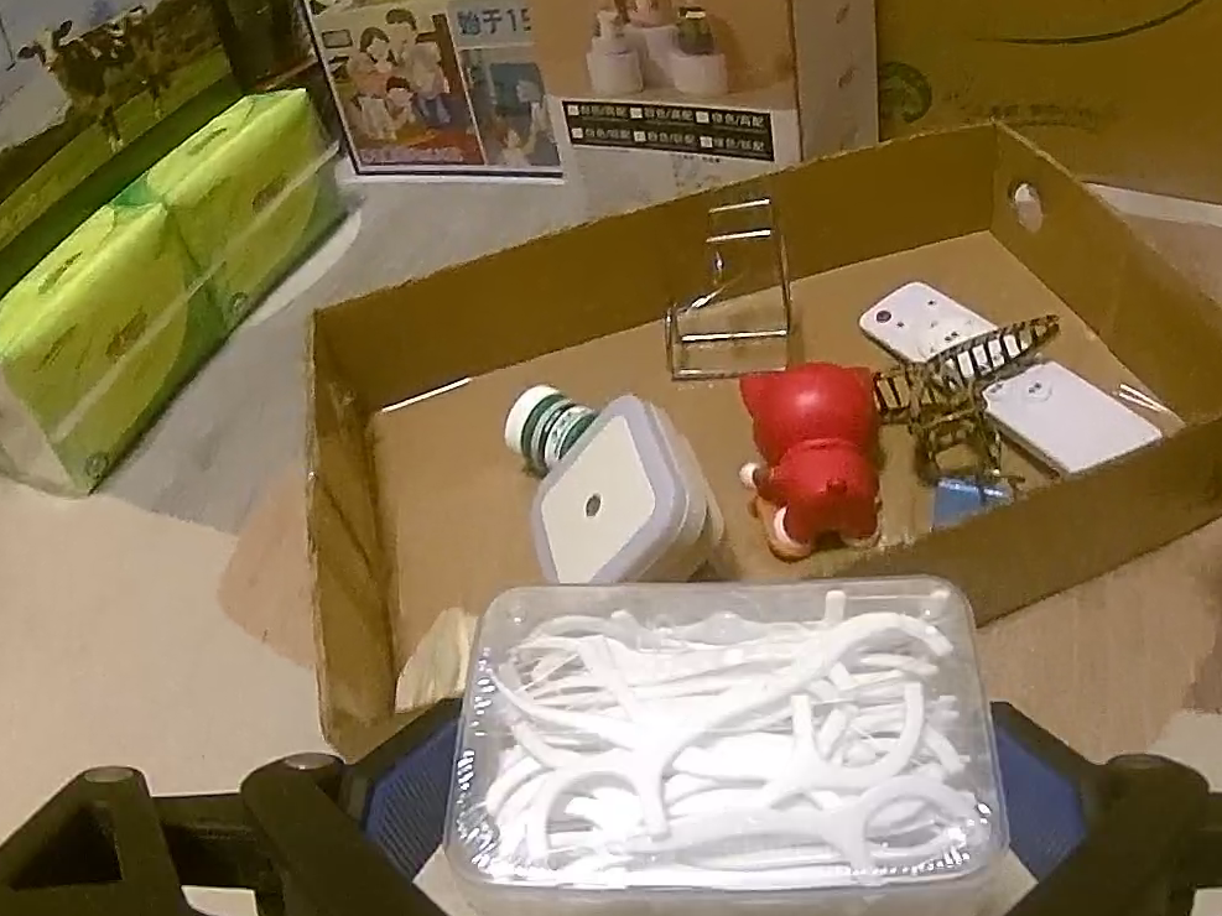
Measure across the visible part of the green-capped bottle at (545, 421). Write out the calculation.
Actual size ≈ 3.0 cm
Opposite edges: (519, 457), (566, 395)
Size in the image = √((566 − 519)² + (457 − 395)²) = 78 px
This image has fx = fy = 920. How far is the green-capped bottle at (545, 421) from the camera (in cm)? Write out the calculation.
Depth = focal length × actual size ÷ size in the image = 920 × 3.0 ÷ 78 = 35.4 cm
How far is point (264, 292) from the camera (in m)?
0.48
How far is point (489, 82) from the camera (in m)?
0.50
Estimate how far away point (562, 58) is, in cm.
39.1
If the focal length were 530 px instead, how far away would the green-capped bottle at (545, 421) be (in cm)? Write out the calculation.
Depth = focal length × actual size ÷ size in the image = 530 × 3.0 ÷ 78 = 20.4 cm
